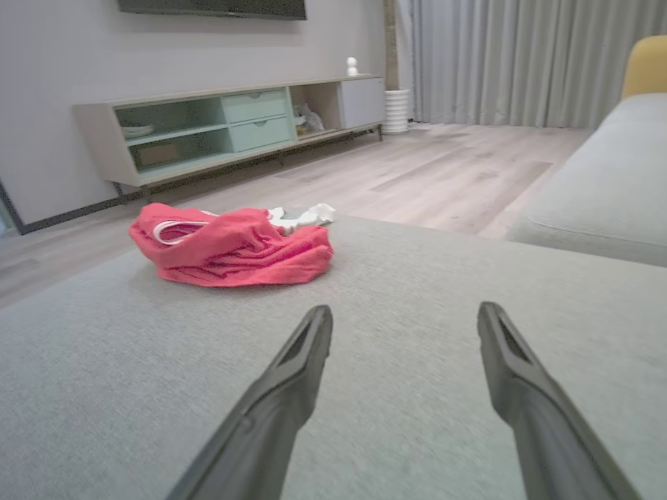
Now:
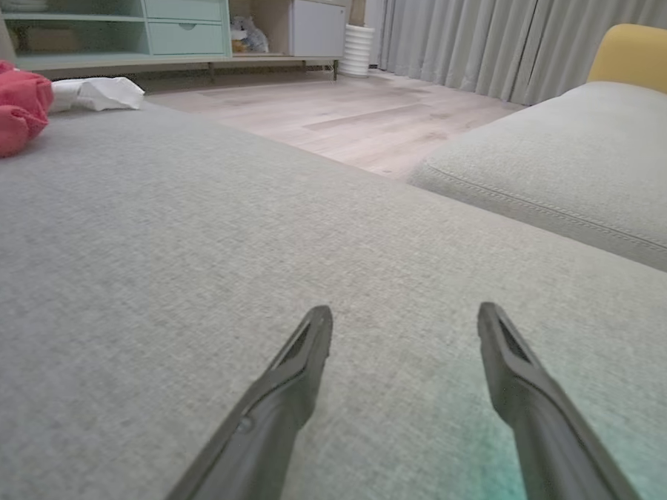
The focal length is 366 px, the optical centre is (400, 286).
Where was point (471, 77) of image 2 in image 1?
[504, 111]
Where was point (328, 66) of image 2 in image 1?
[372, 129]
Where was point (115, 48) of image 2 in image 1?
[207, 152]
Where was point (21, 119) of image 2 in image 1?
[324, 252]
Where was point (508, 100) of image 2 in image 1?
[543, 126]
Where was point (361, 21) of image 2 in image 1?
[396, 85]
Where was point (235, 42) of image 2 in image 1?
[297, 127]
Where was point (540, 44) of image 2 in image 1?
[567, 69]
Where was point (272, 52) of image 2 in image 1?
[327, 129]
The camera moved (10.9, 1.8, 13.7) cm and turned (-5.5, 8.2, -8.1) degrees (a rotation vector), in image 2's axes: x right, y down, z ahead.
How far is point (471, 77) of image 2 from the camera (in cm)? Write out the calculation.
In image 1: (504, 111)
Lens distortion: small
With the camera's turn undone = (504, 111) rotated by (5.5, -8.2, 8.1) degrees = (479, 86)
Disparity in y = 86 − 77 = 9 px, too small to triangulate
Estimated depth ≈ 326.8 cm
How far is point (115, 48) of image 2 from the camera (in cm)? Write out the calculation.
In image 1: (207, 152)
Lens distortion: too large to triangulate
Estimated depth ≈ 173.4 cm
